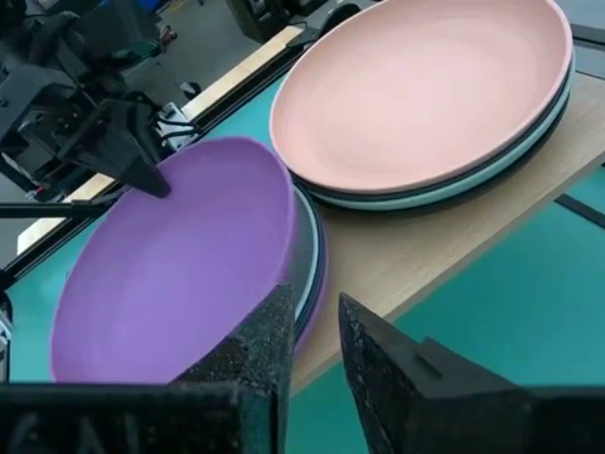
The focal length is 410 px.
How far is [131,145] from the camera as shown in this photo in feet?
1.00

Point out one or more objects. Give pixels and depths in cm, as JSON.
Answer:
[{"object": "pink plate", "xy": [420, 93], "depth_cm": 28.8}]

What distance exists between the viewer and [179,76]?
281.9 cm

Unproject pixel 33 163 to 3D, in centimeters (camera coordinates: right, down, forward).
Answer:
(-161.5, -38.2, 230.2)

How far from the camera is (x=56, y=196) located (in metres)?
2.44

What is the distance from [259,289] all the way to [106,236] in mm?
140

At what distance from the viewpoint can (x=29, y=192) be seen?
2.37 m

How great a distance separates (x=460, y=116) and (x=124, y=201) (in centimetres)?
25.5

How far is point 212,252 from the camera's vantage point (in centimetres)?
30.4

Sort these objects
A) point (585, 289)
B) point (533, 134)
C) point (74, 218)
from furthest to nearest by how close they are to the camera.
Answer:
point (74, 218), point (585, 289), point (533, 134)

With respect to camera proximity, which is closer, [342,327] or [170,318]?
[342,327]

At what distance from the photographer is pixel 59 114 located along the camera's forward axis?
0.28 metres

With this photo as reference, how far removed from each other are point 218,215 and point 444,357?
0.26 meters

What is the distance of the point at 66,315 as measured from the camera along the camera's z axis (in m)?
0.27

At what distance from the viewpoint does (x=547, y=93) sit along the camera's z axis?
231 mm

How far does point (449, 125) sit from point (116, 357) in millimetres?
264

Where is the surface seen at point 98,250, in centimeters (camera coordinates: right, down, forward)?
(-16.0, 1.8, 30.5)

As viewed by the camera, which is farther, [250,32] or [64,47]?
[250,32]
